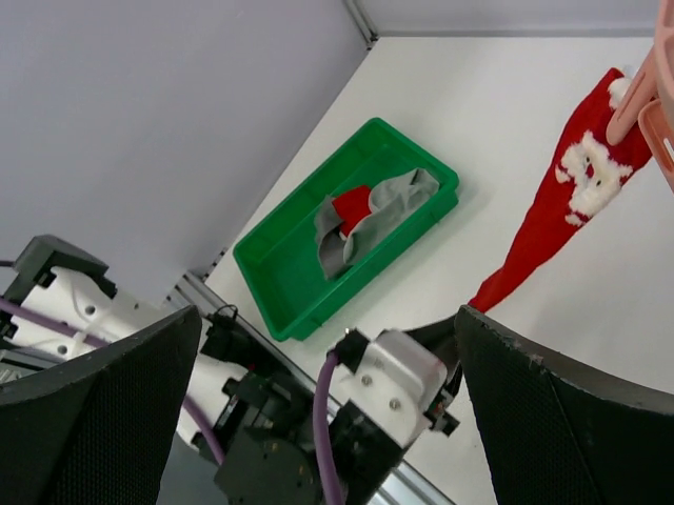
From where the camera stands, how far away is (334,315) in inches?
26.47

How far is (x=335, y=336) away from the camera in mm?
654

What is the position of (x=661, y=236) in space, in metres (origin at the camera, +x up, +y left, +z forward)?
(0.023, -0.383, 0.480)

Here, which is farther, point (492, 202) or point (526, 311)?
point (492, 202)

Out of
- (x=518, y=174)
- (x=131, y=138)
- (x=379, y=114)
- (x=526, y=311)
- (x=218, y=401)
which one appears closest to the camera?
(x=218, y=401)

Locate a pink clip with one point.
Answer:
(640,98)

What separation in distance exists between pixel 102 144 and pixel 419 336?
68.6cm

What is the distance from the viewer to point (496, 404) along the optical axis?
0.11m

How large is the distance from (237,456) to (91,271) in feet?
0.80

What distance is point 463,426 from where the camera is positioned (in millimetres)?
497

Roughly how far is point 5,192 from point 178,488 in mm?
554

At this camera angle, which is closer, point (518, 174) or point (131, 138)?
point (518, 174)

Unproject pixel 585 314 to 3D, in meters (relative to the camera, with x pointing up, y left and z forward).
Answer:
(-0.069, -0.294, 0.485)

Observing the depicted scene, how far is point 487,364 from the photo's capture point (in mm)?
121

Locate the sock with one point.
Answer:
(548, 237)

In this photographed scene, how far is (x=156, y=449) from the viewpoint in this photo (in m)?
0.11

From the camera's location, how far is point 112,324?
1.117 feet

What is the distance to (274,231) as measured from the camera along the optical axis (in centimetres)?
79.5

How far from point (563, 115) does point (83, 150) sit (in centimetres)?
79.7
